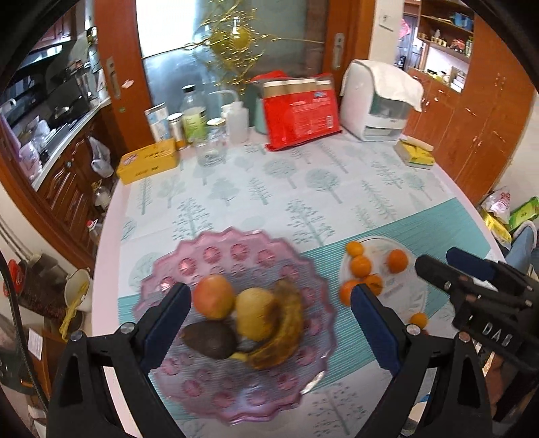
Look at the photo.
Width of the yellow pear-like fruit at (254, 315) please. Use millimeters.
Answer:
57
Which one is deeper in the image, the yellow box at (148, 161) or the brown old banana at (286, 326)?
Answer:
yellow box
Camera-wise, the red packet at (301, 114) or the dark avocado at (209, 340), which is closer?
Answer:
dark avocado
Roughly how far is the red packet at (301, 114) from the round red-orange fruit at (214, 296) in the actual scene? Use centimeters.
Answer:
51.8
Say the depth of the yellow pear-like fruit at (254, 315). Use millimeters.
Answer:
238
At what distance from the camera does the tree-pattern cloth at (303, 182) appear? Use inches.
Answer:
19.3
